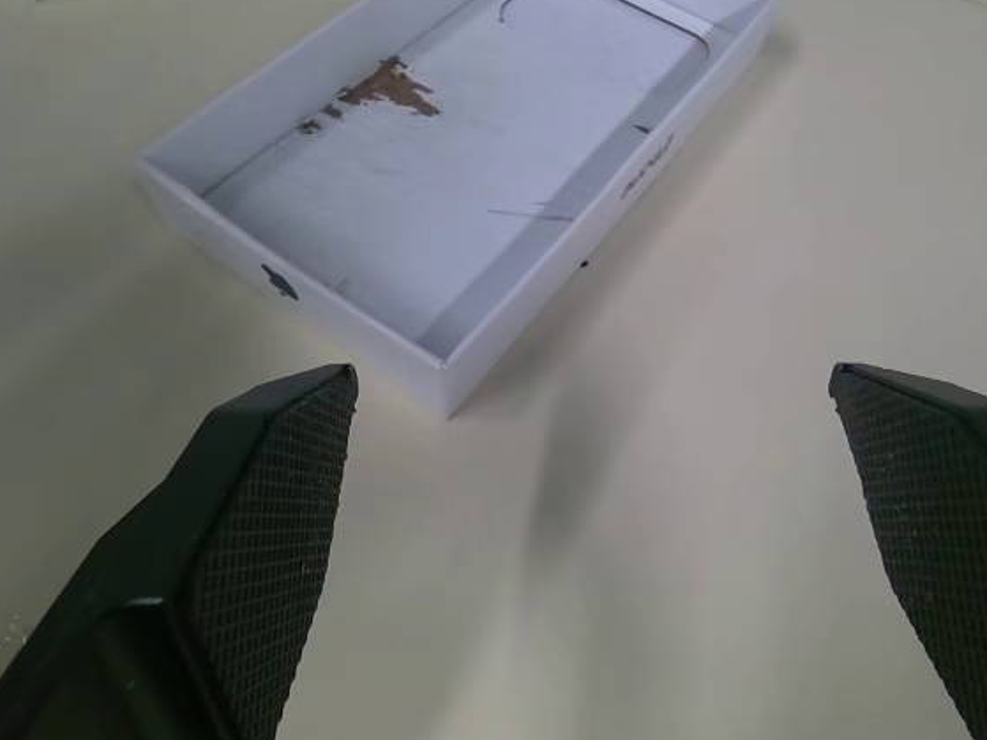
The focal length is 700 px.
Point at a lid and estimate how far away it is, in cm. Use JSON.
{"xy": [474, 129], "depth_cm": 22.9}
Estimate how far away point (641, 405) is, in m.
0.181
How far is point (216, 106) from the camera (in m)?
0.191
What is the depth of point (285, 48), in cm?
24.5
